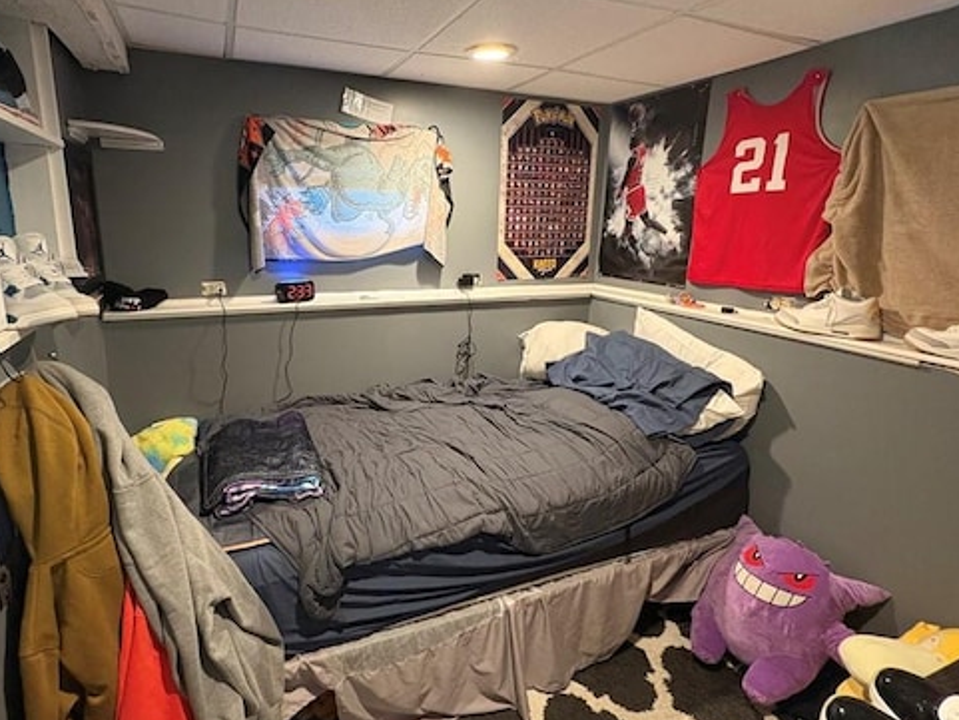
| direct distance the purple gengar plush toy at x=774, y=613–the red clothing item at x=764, y=192 | 127 cm |
| est. distance the white pillow at x=708, y=363 to the white sneaker at x=836, y=316 | 41 cm |
| viewer distance to the white sneaker at x=836, y=316 | 175 cm |
